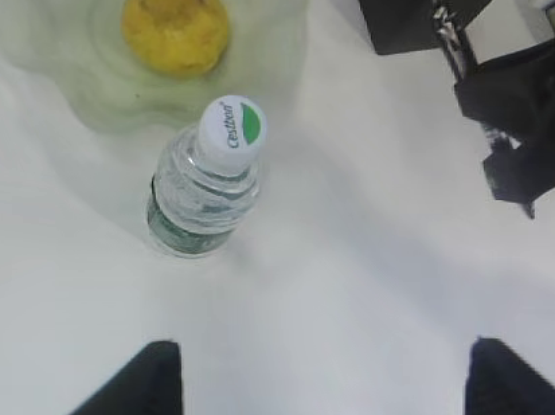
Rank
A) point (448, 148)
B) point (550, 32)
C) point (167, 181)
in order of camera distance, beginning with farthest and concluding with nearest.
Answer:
point (550, 32), point (448, 148), point (167, 181)

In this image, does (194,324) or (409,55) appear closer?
(194,324)

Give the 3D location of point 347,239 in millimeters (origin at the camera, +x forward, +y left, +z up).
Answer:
(508, -54, -25)

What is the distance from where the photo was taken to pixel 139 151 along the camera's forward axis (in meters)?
0.485

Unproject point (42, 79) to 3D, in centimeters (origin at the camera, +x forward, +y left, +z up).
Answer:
(48.1, 16.6, 9.0)

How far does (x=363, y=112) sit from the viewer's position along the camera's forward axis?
1.786 ft

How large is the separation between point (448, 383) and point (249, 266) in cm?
17.6

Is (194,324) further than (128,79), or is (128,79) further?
(128,79)

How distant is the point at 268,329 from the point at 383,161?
0.553ft

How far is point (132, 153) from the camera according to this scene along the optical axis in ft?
1.585

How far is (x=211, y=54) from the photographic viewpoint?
47.7 cm

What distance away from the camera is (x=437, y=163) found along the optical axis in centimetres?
54.9

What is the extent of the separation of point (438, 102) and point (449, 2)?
3.84 inches

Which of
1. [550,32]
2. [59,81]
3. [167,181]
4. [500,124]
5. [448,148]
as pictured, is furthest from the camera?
[550,32]

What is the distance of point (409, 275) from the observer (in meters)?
0.513

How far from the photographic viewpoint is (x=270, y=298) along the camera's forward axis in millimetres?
479

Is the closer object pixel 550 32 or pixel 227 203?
pixel 227 203

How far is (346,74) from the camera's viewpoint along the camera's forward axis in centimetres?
55.0

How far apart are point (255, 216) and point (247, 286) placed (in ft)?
0.174

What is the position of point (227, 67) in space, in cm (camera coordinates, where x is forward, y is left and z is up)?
(51.0, 3.8, 10.7)

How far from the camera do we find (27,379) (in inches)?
16.73

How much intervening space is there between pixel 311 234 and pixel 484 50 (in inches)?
9.91

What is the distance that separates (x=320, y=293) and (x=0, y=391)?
0.720 ft
